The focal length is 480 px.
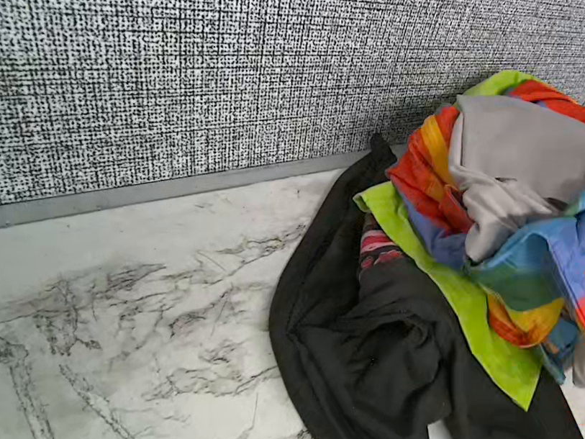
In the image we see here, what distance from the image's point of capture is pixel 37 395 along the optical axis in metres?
0.368

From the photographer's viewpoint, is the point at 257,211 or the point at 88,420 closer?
the point at 88,420

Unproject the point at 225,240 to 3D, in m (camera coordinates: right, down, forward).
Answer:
(-0.051, 0.018, 0.464)

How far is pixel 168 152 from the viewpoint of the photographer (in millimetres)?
505

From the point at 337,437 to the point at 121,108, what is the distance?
0.305 metres

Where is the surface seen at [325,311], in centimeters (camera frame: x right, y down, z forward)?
(3.1, 7.1, 40.4)

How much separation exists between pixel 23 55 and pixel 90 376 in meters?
0.214

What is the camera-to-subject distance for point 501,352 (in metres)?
0.363

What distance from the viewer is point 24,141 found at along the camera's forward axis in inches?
17.85

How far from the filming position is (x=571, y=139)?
388mm

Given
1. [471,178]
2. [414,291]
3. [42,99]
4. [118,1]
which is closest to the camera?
[414,291]

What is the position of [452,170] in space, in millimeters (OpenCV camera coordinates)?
(135, -38, 388)

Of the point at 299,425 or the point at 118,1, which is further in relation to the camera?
the point at 118,1

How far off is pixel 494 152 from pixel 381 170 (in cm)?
14.7

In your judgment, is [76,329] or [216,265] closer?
[76,329]

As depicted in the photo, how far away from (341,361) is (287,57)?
274 mm

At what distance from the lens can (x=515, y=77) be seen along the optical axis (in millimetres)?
552

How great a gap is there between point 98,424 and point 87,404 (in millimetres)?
16

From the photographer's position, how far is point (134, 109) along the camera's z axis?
0.467 m

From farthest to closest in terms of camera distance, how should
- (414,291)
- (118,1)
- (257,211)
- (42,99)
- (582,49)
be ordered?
(582,49) → (257,211) → (42,99) → (118,1) → (414,291)

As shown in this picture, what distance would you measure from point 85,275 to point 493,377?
0.318 metres

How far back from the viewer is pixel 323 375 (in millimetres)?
367

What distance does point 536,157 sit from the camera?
15.06 inches
